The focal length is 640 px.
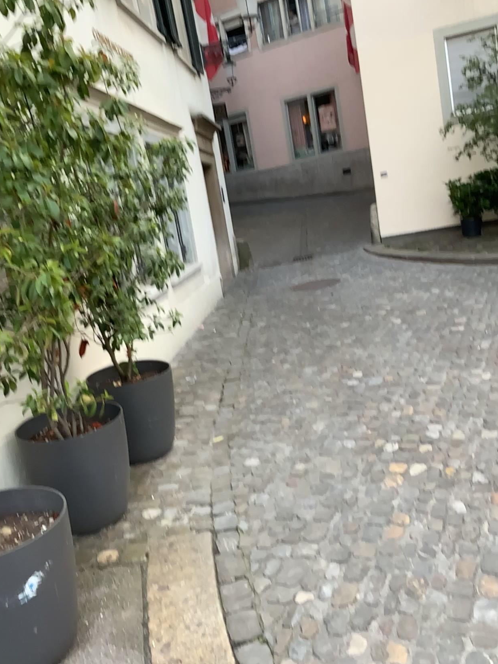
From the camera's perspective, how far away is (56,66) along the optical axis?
2.26m

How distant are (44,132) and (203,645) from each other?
74.7 inches

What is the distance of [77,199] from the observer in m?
2.32

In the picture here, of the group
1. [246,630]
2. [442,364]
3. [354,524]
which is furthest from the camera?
[442,364]

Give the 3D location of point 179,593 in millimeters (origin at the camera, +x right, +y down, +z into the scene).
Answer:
(-279, 1059, 2584)

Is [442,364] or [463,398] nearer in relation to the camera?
[463,398]

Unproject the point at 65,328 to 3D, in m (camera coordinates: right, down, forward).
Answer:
(-0.72, -0.01, 2.50)

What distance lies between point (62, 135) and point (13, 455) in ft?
5.46

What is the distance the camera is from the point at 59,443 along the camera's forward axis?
305 centimetres

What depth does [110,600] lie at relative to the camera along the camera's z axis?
8.55 ft

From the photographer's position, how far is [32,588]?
2.12m

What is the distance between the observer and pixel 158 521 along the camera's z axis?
319 cm

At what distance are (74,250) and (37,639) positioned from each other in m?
1.40

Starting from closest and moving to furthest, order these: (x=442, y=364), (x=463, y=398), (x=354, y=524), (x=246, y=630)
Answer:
(x=246, y=630), (x=354, y=524), (x=463, y=398), (x=442, y=364)

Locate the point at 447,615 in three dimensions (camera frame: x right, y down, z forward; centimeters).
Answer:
(70, 99, 225)

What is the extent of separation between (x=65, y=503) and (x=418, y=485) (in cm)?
167

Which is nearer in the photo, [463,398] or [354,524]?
[354,524]

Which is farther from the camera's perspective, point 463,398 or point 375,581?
point 463,398

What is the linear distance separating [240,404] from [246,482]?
1.26 m

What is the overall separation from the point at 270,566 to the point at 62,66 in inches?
82.4

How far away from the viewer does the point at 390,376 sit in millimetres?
4664

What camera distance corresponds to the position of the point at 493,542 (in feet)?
8.56

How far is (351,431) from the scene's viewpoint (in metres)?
3.88
